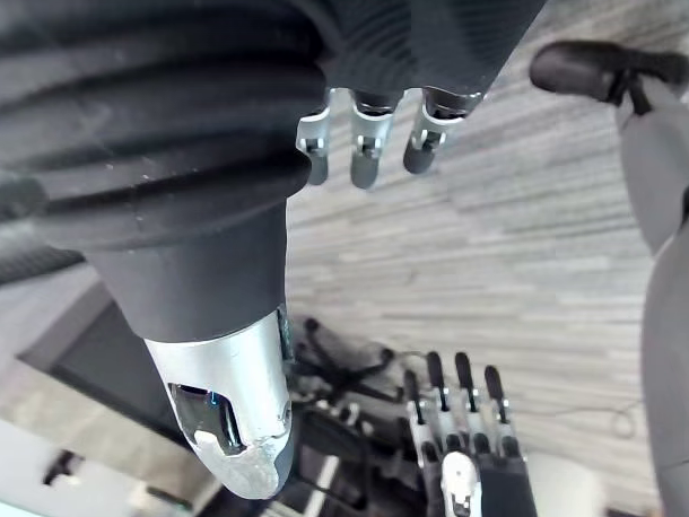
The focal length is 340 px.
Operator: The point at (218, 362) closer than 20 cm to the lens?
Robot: Yes.
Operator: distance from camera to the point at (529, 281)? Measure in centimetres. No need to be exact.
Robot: 83 cm from the camera.
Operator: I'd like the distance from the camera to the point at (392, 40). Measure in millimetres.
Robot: Somewhere near 75 mm.
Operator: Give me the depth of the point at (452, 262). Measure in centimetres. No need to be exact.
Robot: Approximately 87 cm.
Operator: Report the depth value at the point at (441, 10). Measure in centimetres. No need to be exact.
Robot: Approximately 11 cm.
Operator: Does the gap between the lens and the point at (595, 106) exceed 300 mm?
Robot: Yes.
